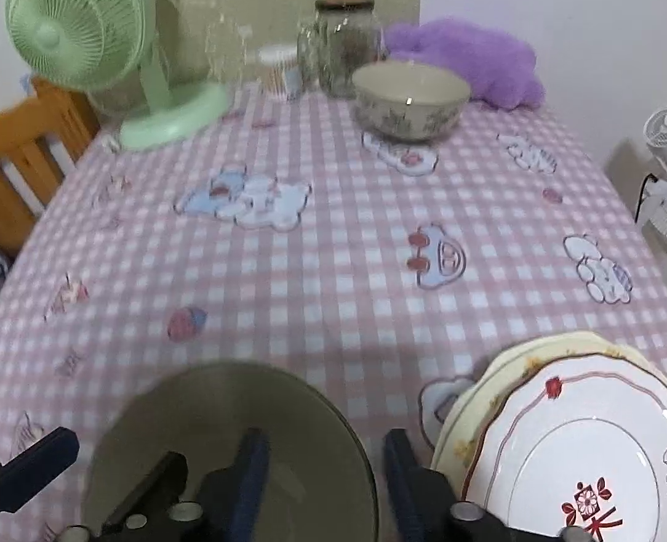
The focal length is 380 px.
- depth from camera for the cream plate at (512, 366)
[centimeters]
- About 19.0 cm.
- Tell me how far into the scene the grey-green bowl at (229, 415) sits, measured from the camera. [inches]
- About 5.5 in.
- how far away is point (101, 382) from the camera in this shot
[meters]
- About 0.237 m.
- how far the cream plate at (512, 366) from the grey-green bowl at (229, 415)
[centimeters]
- About 15.1 cm.
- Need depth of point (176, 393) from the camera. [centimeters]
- About 14.1 cm.
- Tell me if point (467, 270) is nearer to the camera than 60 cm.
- Yep.
